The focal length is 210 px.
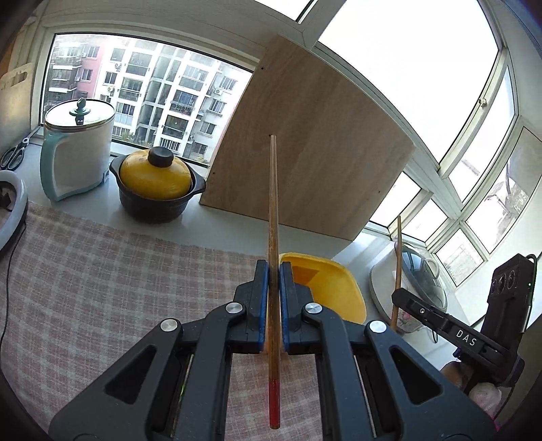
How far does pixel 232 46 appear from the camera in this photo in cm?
31.0

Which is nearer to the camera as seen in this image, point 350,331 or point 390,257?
point 350,331

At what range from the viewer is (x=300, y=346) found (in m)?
0.06

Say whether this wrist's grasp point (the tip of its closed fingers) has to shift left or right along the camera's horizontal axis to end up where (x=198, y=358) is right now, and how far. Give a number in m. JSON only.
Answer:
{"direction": "left", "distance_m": 0.021}

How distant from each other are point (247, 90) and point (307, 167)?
0.756ft

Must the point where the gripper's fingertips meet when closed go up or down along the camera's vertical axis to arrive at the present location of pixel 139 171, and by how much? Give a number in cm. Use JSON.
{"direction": "up", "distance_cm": 10.8}

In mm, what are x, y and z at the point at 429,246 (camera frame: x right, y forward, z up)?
(1254, 1300, -257)

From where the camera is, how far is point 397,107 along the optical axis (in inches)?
21.80

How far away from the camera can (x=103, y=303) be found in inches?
7.91

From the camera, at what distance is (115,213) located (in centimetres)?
31.8

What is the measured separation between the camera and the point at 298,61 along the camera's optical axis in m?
0.34

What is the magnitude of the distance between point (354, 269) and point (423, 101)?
67.2 cm

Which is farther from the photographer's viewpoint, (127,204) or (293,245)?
(293,245)

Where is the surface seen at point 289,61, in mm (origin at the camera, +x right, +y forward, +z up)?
(35, 333, 303)

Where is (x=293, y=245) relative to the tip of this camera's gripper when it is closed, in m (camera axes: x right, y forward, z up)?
(0.056, 0.403, -0.046)

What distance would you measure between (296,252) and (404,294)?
0.36 m

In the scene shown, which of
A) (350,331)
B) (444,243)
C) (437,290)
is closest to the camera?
(350,331)

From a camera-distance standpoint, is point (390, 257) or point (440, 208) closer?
point (390, 257)

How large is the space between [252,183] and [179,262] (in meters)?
0.24

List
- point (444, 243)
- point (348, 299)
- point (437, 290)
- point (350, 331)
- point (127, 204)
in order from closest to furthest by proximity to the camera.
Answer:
point (350, 331) < point (348, 299) < point (127, 204) < point (437, 290) < point (444, 243)

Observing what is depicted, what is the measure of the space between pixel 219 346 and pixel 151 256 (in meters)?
0.32

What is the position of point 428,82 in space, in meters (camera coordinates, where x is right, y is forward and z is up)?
(0.579, 0.489, 0.487)

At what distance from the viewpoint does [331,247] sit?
2.038 ft

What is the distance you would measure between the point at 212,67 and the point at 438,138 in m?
0.94

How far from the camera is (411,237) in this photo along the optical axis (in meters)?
1.19

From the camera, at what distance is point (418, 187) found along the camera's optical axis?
0.85 metres

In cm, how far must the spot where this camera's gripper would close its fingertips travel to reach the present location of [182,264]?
25.6
